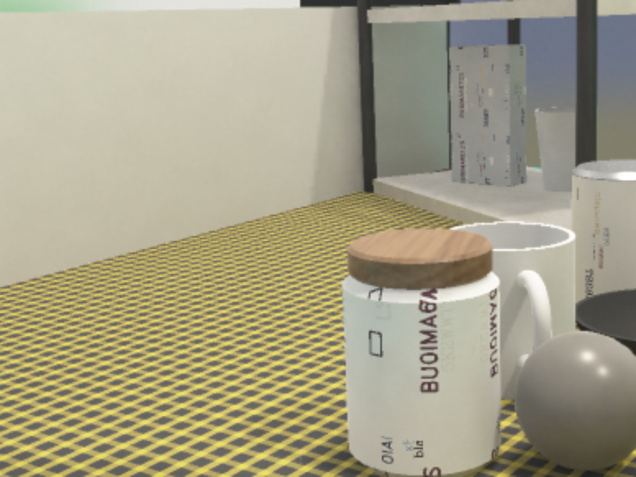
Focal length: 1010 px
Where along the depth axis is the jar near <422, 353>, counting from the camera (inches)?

18.6

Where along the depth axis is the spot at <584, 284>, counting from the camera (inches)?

28.5

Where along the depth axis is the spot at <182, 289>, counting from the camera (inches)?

34.4

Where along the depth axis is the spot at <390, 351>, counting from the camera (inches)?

18.7

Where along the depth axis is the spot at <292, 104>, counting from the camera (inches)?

47.5

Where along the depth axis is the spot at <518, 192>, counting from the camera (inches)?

46.2

